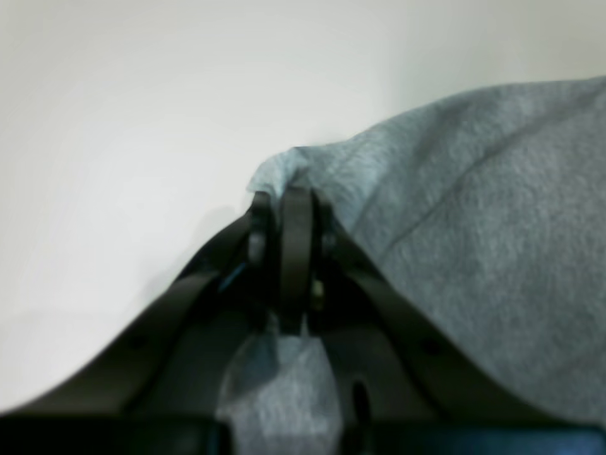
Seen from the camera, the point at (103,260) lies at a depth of 17.1 cm.
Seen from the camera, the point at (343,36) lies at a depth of 19.6 cm.
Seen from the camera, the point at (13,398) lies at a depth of 16.1 cm.
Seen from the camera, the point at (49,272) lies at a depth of 16.7 cm.
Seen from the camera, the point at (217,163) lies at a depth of 18.3 cm.
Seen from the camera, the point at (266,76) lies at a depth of 18.9 cm.
